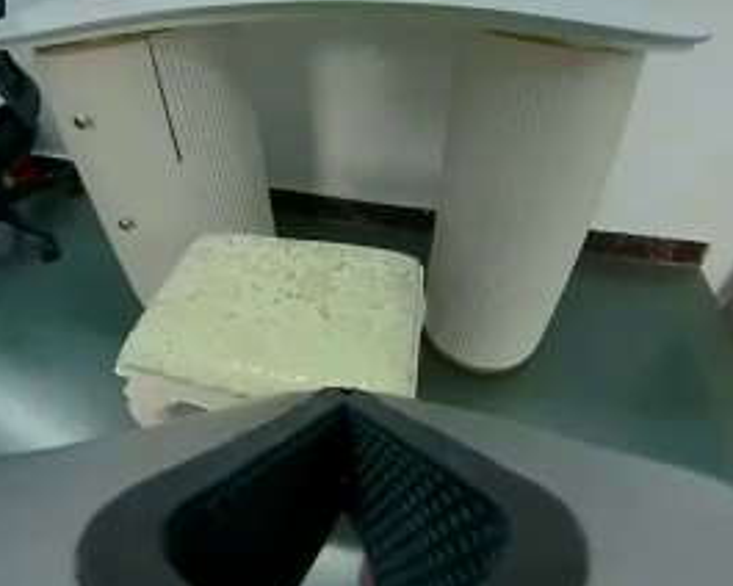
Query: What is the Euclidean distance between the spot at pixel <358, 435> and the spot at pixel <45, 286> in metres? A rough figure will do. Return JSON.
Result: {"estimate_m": 1.30}
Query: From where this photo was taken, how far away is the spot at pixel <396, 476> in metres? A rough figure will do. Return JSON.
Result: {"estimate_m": 0.10}
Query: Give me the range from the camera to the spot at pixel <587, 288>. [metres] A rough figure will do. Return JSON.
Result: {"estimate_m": 1.13}
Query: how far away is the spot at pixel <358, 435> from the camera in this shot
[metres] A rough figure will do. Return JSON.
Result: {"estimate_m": 0.11}
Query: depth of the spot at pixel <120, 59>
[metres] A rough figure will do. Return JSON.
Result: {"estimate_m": 0.48}
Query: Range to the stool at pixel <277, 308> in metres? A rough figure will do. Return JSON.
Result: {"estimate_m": 0.50}
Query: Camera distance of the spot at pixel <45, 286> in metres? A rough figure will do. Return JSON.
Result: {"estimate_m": 1.03}
